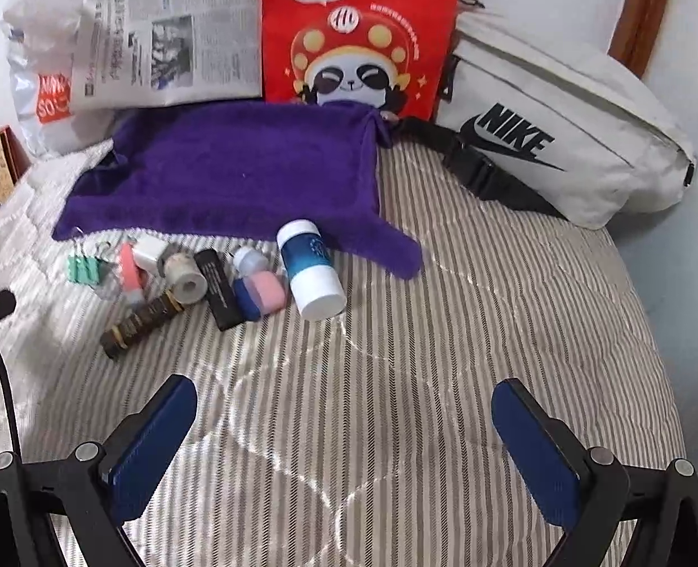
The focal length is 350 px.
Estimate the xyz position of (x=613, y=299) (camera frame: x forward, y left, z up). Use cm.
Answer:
(29.8, -29.1, -1.8)

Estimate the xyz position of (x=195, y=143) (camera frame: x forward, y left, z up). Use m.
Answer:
(0.392, 0.199, 0.181)

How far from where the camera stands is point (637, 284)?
0.432 m

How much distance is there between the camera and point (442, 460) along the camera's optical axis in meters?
0.203

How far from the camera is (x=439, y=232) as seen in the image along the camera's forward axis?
330 millimetres

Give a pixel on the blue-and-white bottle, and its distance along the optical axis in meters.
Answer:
(311, 277), 0.245 meters

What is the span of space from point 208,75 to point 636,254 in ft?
2.292

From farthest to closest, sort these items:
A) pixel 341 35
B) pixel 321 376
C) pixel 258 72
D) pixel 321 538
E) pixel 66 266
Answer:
pixel 258 72, pixel 341 35, pixel 66 266, pixel 321 376, pixel 321 538

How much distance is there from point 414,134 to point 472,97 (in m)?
0.092

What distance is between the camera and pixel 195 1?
0.291 m

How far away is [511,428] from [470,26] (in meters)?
0.416

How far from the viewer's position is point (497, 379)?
9.48 inches

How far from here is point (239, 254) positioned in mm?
270

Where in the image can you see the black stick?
(221, 289)

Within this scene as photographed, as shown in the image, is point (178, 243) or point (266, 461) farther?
point (178, 243)

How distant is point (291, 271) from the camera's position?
0.255 m

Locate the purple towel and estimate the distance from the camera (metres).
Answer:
[248, 173], 0.359 metres

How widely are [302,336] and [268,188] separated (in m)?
0.173

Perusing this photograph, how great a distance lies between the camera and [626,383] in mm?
239
